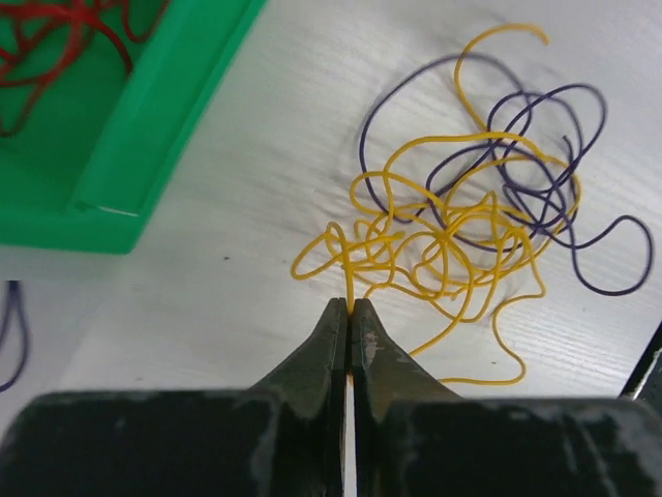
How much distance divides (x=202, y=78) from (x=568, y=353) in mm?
236

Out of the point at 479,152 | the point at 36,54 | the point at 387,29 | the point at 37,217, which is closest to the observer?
the point at 37,217

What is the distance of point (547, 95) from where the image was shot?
0.205m

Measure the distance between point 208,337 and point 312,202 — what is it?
0.078m

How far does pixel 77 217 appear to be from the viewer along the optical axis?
137 millimetres

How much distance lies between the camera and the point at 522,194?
0.215 metres

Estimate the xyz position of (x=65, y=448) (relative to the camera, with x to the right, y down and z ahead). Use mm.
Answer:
(-19, 14, 32)

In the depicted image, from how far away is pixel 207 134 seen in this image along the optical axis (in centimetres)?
18.4

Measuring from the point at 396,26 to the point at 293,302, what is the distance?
0.422 ft

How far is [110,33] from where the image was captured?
0.536 feet

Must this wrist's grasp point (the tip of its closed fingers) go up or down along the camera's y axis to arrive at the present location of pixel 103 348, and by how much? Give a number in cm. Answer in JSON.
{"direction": "down", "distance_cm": 2.4}

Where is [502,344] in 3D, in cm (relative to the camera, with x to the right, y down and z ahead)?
(9.3, 5.2, 23.6)

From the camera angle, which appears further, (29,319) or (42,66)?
(29,319)

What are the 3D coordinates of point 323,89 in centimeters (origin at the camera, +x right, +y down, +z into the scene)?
(-0.3, -6.6, 18.7)

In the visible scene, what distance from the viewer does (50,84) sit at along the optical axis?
0.542 ft

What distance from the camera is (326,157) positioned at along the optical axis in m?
0.195

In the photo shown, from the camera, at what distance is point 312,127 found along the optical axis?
0.624ft

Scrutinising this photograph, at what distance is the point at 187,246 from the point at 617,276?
22.8 cm

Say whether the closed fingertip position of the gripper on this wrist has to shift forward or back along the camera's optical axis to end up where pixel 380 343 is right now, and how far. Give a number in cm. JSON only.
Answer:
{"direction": "back", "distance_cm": 4.8}

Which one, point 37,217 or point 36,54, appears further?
point 36,54

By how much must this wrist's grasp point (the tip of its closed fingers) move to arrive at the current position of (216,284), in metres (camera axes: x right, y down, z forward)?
(-0.057, -0.003, 0.052)

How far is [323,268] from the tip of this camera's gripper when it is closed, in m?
0.060

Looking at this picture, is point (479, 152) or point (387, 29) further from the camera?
point (479, 152)

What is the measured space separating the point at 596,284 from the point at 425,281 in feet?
0.341

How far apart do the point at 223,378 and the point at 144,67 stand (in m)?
0.139

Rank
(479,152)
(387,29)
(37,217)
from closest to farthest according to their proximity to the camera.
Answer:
1. (37,217)
2. (387,29)
3. (479,152)

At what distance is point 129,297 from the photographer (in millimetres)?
195
